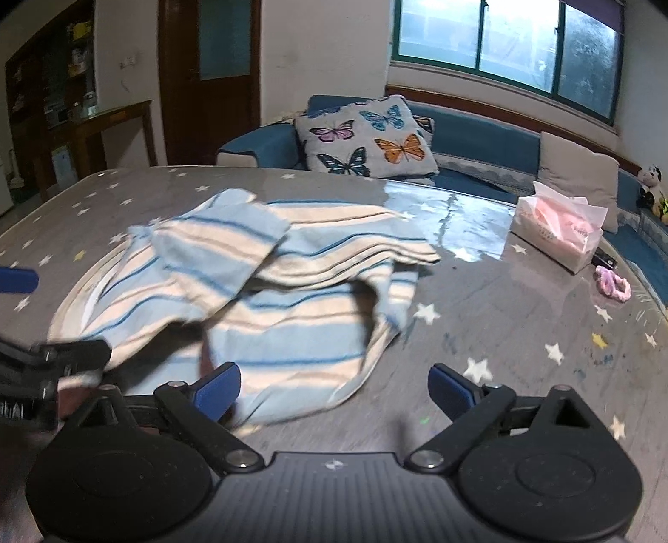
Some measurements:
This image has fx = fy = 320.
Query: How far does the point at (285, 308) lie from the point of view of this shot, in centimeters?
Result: about 25 cm
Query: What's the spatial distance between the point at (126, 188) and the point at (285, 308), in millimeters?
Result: about 467 mm
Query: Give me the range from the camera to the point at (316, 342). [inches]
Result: about 9 in
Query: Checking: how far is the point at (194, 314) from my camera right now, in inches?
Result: about 8 in
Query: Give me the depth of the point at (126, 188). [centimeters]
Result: about 49 cm
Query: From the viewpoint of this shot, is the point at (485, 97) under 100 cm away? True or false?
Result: false
